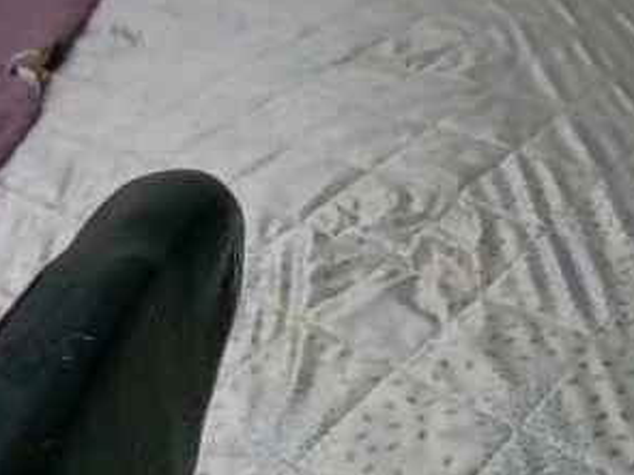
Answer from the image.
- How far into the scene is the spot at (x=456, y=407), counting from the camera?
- Around 57.7 centimetres.
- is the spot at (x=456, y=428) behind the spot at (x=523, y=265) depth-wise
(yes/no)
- No.
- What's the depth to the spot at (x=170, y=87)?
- I'd say 103.6 centimetres.
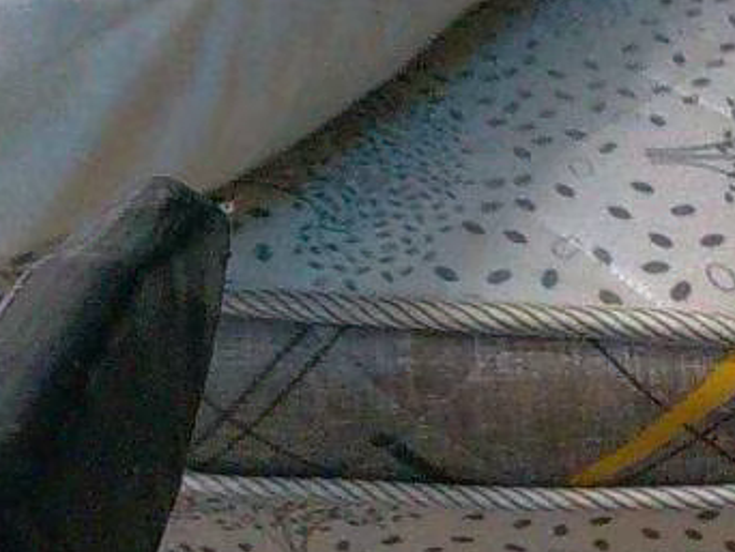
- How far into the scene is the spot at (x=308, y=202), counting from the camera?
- Around 31.8 centimetres.
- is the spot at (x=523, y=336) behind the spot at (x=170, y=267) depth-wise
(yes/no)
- Yes.
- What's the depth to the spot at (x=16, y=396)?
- I'd say 6.5 centimetres.
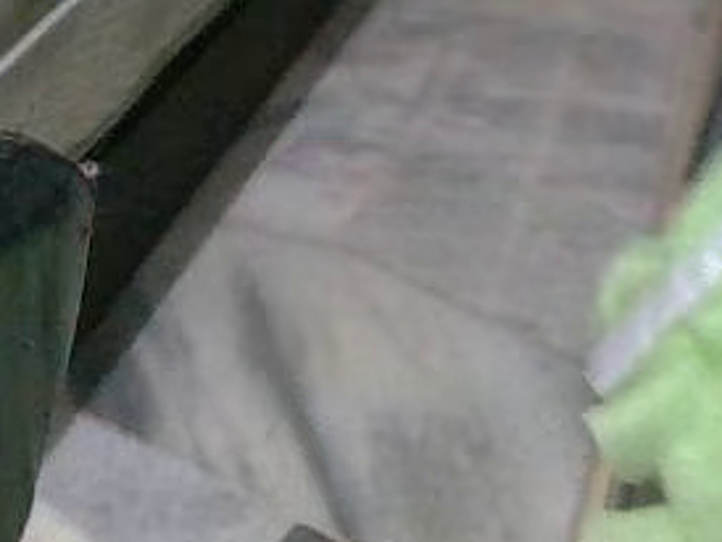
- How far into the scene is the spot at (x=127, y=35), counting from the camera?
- Around 86.1 centimetres.
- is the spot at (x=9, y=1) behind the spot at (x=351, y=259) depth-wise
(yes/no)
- No.
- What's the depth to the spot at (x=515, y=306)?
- I'd say 109.7 centimetres.
